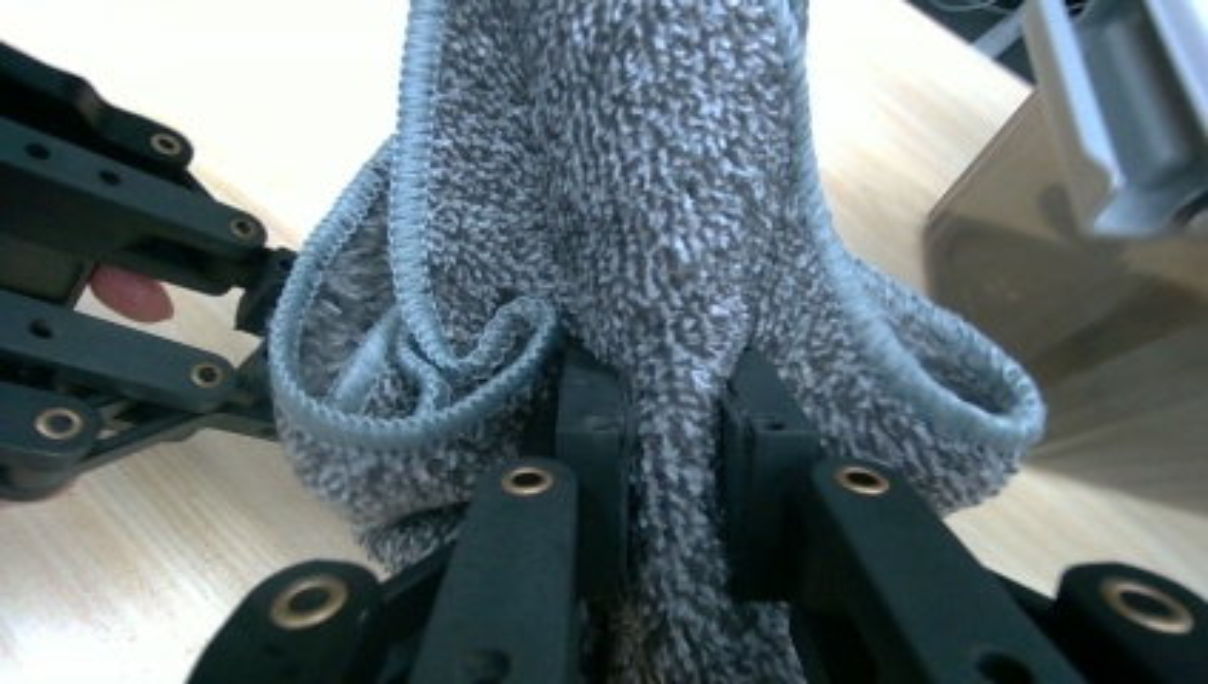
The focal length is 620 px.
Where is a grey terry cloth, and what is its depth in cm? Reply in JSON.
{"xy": [585, 200], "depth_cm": 8.7}
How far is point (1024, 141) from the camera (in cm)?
22.3
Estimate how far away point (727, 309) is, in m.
0.09
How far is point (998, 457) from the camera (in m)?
0.09
